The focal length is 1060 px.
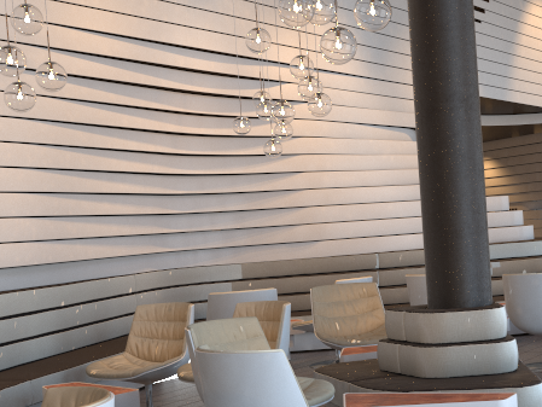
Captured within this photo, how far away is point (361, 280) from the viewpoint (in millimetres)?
9145

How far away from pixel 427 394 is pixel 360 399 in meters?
0.33

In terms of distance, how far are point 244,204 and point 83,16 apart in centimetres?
294

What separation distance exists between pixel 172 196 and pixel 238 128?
122cm

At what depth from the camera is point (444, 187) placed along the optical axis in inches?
232

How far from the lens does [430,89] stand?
5923 millimetres

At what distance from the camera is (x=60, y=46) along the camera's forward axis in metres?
8.38

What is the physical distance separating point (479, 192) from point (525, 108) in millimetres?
11278

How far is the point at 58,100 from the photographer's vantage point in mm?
8422

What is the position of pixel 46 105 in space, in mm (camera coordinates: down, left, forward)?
(-725, 1669, 8287)

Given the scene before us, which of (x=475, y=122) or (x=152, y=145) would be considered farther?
(x=152, y=145)

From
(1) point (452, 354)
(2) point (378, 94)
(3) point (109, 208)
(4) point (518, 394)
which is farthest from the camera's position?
(2) point (378, 94)

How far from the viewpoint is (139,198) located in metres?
9.70

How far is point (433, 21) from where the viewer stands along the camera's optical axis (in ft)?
19.4

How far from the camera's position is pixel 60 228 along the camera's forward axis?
8.50 metres

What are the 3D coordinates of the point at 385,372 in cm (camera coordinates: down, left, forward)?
(98, -66, 608)

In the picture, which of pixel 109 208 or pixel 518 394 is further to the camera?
pixel 109 208

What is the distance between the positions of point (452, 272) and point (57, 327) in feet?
12.1

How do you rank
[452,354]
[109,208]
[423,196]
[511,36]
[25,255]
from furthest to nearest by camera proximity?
[511,36] → [109,208] → [25,255] → [423,196] → [452,354]

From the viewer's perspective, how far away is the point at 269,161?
10.9 meters

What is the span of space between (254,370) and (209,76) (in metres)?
6.21

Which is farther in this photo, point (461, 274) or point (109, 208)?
point (109, 208)

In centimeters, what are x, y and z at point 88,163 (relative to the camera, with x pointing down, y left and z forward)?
(-31, 145, 880)
